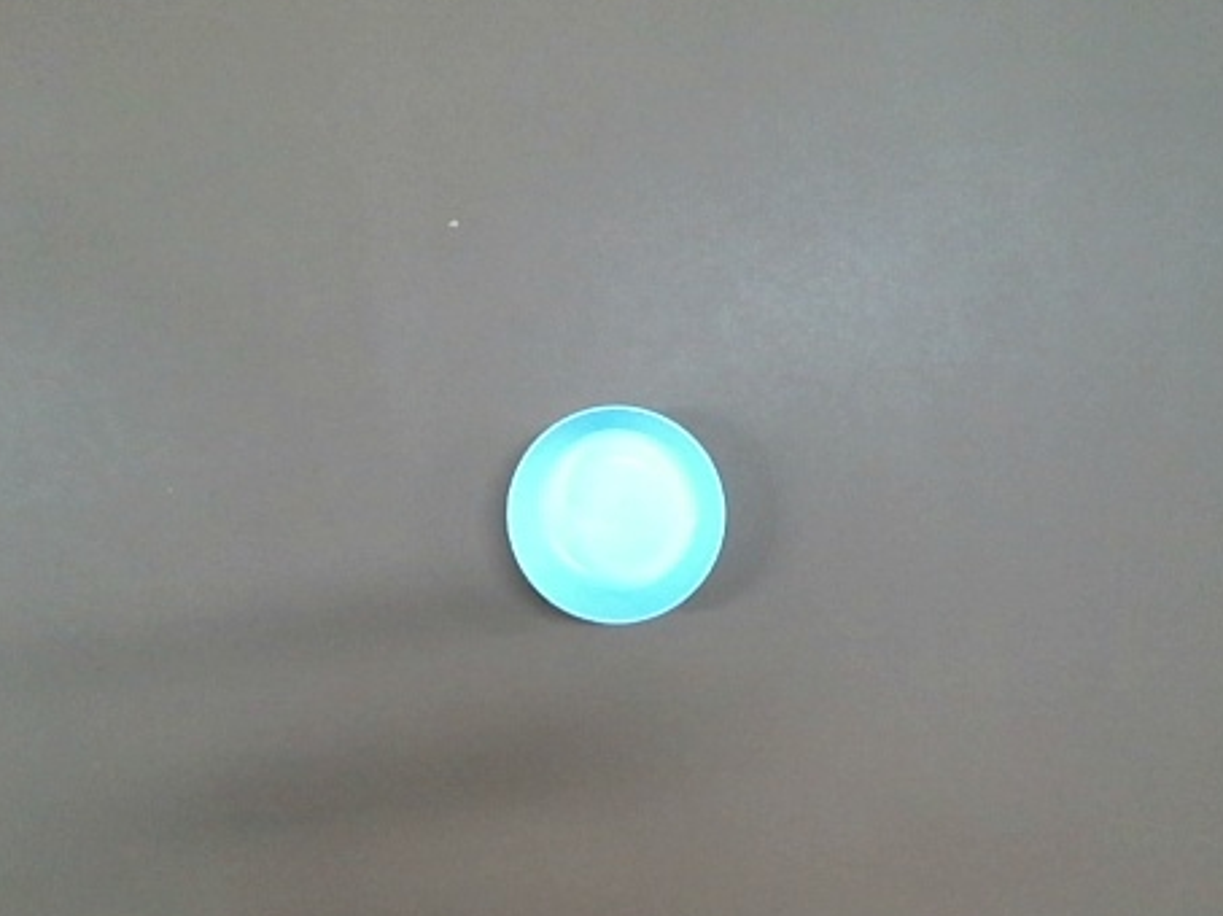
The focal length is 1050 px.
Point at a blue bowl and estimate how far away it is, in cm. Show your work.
Position in the image: (615, 513)
Edge pixels: (507, 515), (723, 515)
Apparent span = 723 − 507 = 216 px
Actual span ≈ 12.4 cm
Distance = focal length × actual span / apparent span = 1050 × 12.4 / 216 = 60.3 cm
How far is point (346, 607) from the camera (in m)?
0.635
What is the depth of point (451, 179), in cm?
58.9
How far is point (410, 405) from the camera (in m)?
0.612
